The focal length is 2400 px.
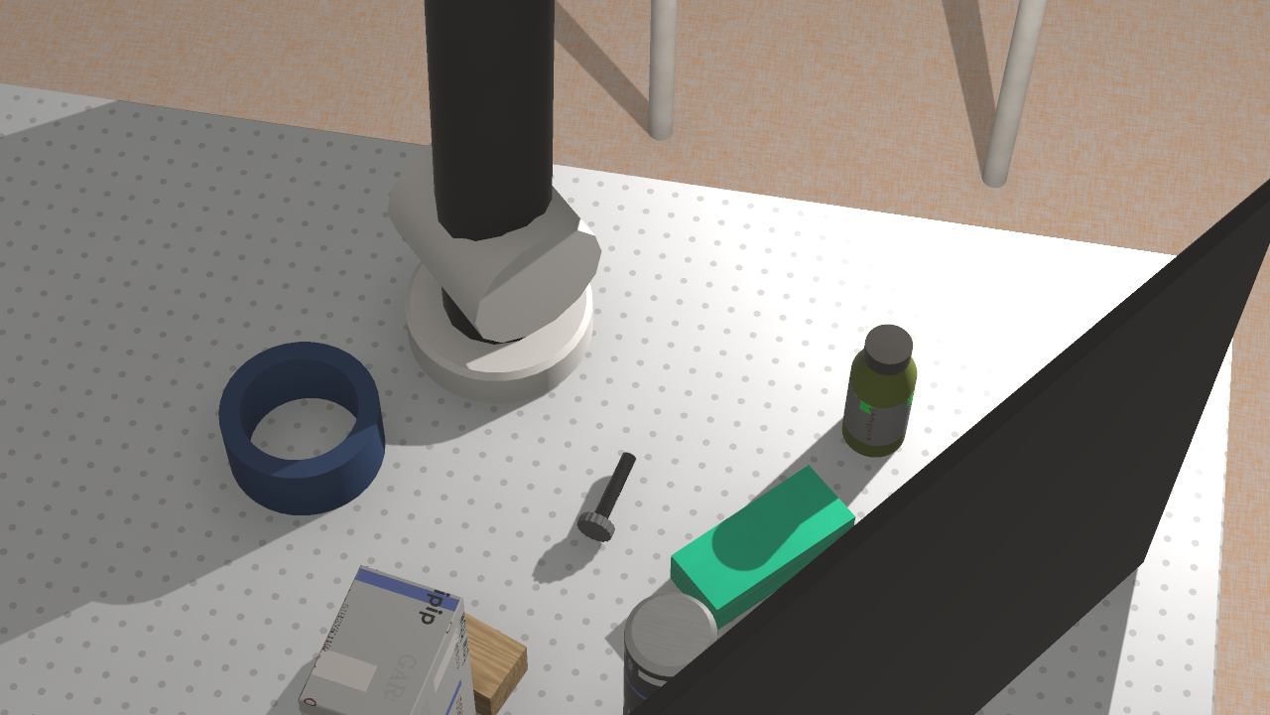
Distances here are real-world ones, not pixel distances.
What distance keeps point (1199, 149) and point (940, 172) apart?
29.8 centimetres

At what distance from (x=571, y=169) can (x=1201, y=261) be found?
28.57 inches

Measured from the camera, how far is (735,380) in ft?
5.280

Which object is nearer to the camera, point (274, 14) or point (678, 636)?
point (678, 636)

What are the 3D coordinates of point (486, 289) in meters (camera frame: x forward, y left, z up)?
(1.481, 0.091, 0.042)

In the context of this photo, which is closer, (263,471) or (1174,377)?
(1174,377)

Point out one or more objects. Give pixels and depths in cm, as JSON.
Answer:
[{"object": "bolt", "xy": [599, 518], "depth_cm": 152.4}]

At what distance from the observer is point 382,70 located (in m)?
2.776

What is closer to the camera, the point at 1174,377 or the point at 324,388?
the point at 1174,377

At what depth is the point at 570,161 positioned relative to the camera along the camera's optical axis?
8.878 ft

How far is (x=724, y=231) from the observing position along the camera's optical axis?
1.676 meters

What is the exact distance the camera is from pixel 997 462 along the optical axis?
102.7cm

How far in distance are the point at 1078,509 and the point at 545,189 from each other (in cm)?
43.9

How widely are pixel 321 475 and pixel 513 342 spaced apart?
0.525 ft

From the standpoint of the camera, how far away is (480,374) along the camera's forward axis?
5.153 ft

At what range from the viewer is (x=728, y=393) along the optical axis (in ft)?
5.262

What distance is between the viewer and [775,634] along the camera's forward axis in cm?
96.3

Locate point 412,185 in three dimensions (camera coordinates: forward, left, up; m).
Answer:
(1.518, 0.141, 0.109)
